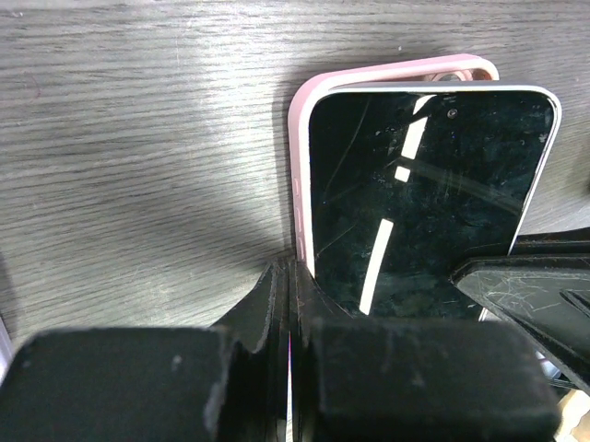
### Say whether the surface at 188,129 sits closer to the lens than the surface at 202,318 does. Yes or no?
yes

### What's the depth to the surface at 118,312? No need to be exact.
approx. 123 mm

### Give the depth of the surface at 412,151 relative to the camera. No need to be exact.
approx. 120 mm

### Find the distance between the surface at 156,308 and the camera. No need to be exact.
approx. 130 mm

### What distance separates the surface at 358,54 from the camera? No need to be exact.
approx. 122 mm

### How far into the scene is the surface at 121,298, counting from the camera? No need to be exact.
approx. 121 mm

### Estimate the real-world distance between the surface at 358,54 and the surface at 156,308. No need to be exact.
approx. 114 mm

